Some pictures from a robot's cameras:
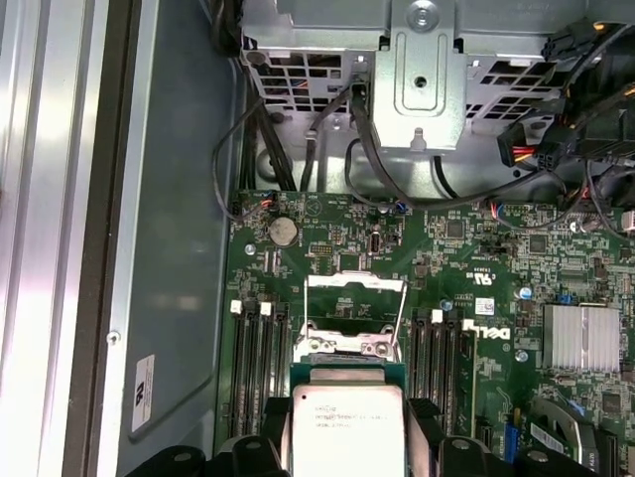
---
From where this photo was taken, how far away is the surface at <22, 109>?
Close to 33.0 centimetres.
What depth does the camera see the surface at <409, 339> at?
That's 27.5 centimetres.
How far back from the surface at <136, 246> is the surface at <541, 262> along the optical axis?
Around 13.5 centimetres, I think.
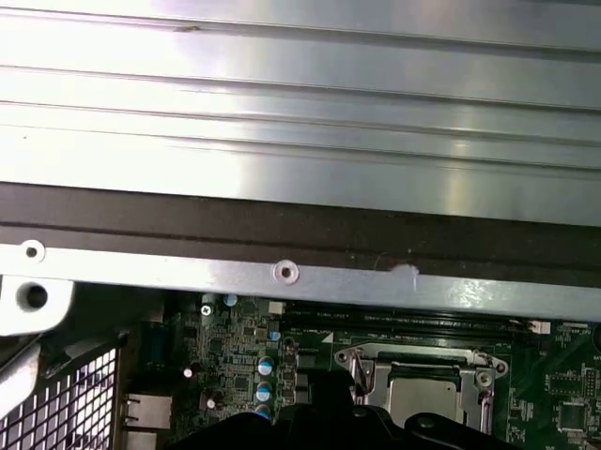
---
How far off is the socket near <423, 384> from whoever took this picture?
Estimated at 21.0 centimetres.
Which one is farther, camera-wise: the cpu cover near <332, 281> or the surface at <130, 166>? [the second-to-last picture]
Probably the cpu cover near <332, 281>.
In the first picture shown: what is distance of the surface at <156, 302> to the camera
Its depth is about 18.2 centimetres.
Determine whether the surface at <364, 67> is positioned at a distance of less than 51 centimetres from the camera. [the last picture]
Yep
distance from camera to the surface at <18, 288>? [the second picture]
Somewhere near 7.3 centimetres.
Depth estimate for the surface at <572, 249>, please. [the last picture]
7.1 centimetres.
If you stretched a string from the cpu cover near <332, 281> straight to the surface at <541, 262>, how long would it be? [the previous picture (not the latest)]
Approximately 14.8 centimetres.
